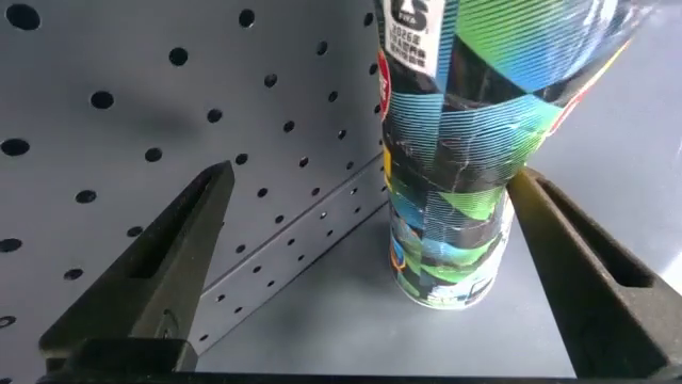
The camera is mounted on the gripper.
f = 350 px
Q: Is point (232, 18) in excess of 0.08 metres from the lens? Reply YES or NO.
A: YES
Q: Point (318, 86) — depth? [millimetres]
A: around 146 millimetres
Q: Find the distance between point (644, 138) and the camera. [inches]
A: around 10.7 inches
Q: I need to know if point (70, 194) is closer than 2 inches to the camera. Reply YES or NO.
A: NO
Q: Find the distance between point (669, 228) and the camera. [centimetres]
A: around 22.8 centimetres
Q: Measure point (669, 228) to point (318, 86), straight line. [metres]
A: around 0.251 metres
